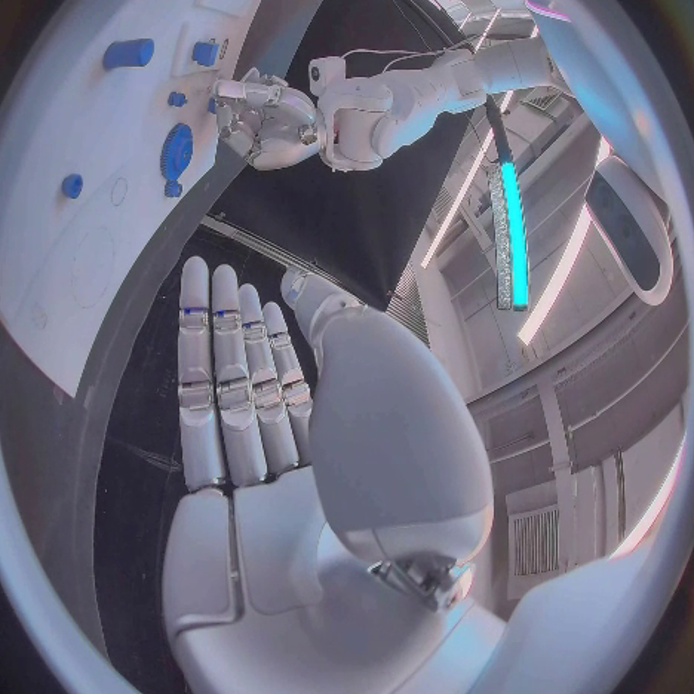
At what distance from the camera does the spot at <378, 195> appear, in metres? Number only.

1.168

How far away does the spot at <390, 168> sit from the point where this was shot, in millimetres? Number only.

1067

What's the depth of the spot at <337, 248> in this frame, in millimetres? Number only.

1349

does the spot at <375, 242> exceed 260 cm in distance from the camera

No

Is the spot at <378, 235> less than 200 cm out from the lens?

Yes

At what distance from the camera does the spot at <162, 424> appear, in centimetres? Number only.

53.6

